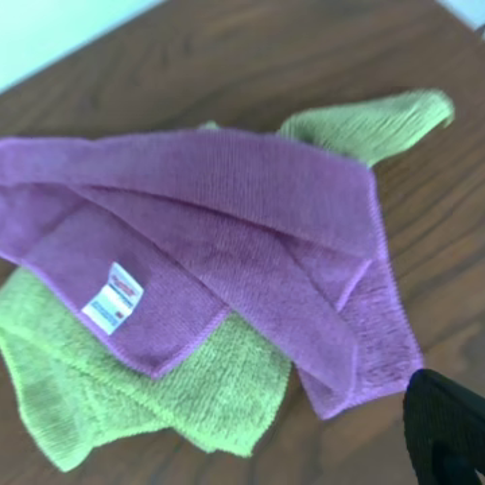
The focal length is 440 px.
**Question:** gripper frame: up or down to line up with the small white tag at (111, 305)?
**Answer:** down

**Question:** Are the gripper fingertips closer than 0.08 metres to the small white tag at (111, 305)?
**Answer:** no

